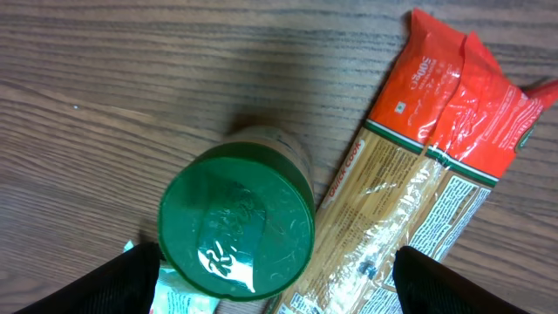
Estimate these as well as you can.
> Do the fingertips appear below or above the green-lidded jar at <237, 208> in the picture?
below
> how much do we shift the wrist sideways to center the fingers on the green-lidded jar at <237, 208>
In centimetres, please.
1.5cm left
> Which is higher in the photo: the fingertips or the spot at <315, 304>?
the fingertips
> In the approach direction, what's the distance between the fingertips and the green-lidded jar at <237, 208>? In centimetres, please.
2.0cm
